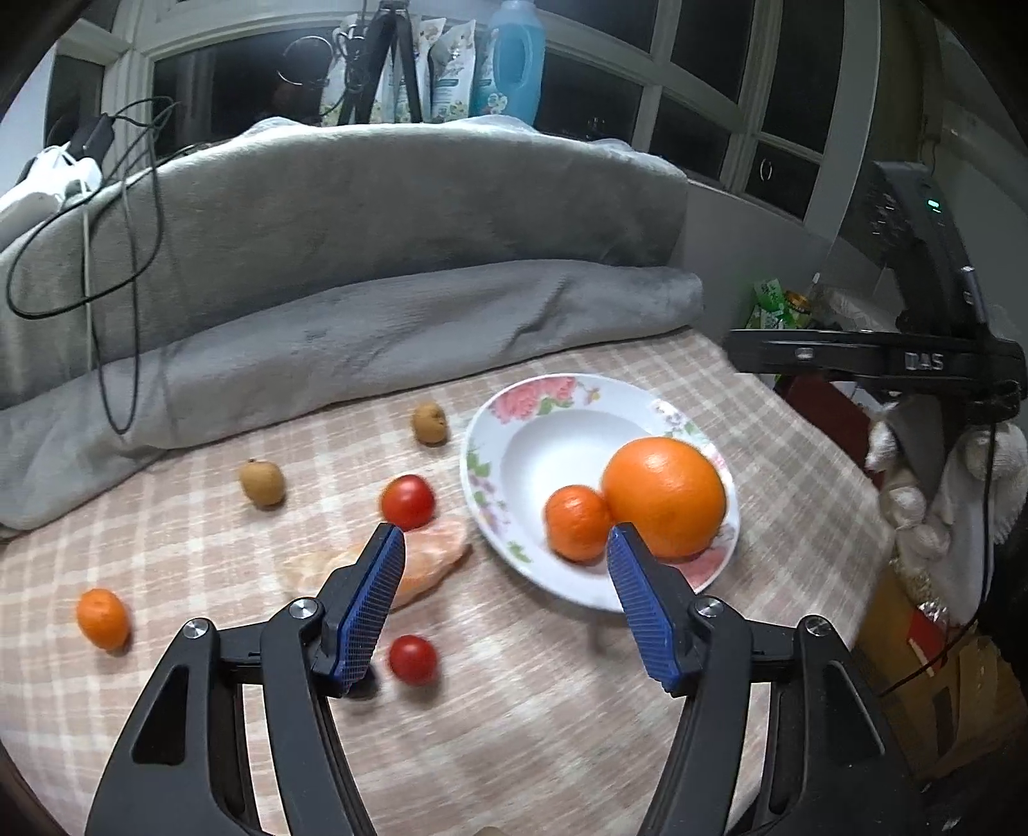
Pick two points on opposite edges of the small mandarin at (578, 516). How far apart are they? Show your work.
Physical span ≈ 3.9 cm
Opposite edges: (564, 558), (588, 487)
Span in pixels = √((588 - 564)² + (558 - 487)²) = 75 px
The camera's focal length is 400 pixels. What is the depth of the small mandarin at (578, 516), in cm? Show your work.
Depth = focal length · physical span / span in pixels = 400 · 3.9 / 75 = 20.8 cm
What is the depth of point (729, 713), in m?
0.044
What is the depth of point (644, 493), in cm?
18.7
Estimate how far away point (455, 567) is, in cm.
20.5
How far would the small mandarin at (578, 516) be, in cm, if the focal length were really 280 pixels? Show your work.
Depth = focal length · physical span / span in pixels = 280 · 3.9 / 75 = 14.6 cm
